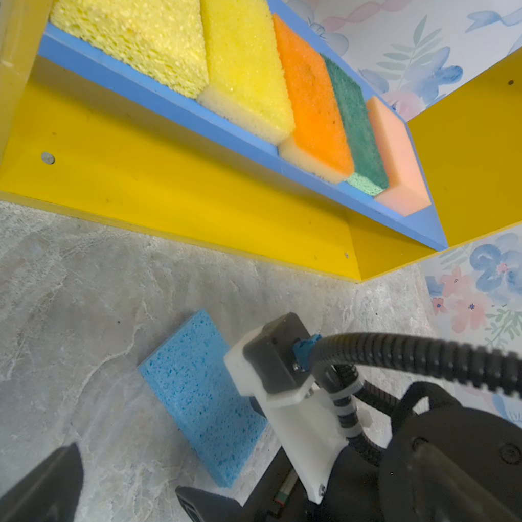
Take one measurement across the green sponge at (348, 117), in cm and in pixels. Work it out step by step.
True size ≈ 12.5 cm
Endpoints: (332, 61), (372, 195)
Size in the image = √((372 - 332)² + (195 - 61)²) = 140 px
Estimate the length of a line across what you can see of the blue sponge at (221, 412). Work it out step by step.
True size ≈ 12.1 cm
Endpoints: (170, 337), (250, 455)
Size in the image = √((250 - 170)² + (455 - 337)²) = 143 px
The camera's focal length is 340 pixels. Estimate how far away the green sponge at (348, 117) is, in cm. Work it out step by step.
Distance from the camera = focal length · true size / size in the image = 340 · 12.5 / 140 = 30.4 cm
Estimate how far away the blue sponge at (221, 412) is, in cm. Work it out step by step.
Distance from the camera = focal length · true size / size in the image = 340 · 12.1 / 143 = 28.8 cm
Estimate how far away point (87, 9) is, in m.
0.15
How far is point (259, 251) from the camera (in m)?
0.40
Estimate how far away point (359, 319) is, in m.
0.53
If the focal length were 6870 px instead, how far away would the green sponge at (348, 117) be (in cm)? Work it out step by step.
Distance from the camera = focal length · true size / size in the image = 6870 · 12.5 / 140 = 613.4 cm
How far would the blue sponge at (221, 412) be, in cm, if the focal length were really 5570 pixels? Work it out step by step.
Distance from the camera = focal length · true size / size in the image = 5570 · 12.1 / 143 = 471.3 cm
